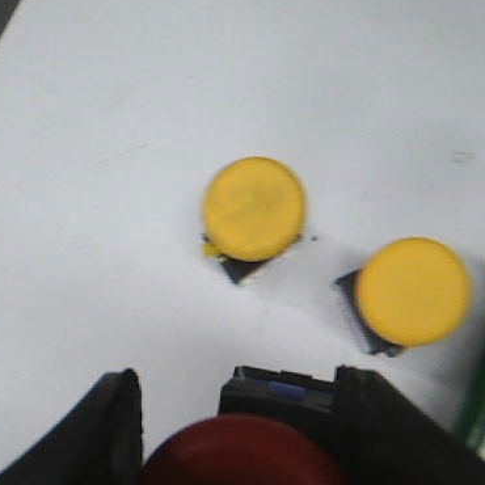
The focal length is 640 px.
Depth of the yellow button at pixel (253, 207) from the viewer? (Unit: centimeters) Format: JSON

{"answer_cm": 23.1}

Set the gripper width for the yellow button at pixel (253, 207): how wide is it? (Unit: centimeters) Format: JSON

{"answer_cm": 3.6}

